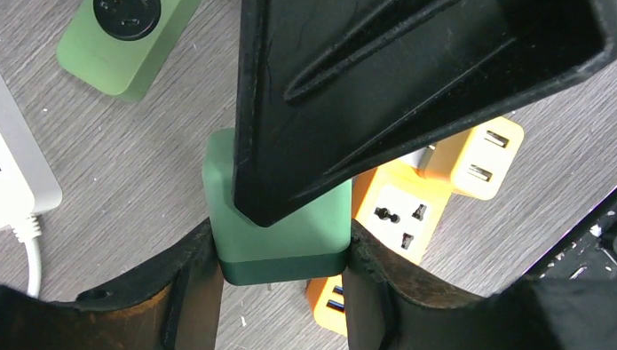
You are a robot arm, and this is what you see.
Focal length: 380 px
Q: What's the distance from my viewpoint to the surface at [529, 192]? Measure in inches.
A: Maybe 10.8 in.
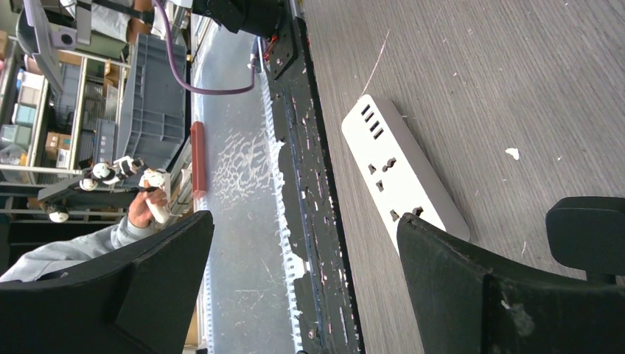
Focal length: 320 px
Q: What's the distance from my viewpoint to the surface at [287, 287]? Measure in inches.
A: Maybe 17.5 in.
